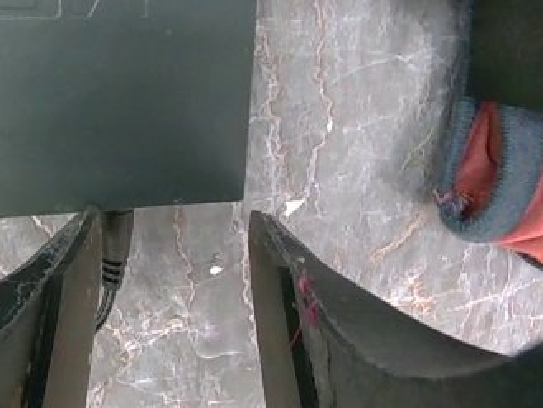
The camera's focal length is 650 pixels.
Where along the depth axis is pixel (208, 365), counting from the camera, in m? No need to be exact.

Approximately 0.21 metres.

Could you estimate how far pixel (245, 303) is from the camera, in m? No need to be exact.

0.20 metres.

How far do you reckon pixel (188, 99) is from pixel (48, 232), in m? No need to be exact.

It comes to 0.06 metres.

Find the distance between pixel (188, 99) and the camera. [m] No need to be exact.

Estimated at 0.14 metres.

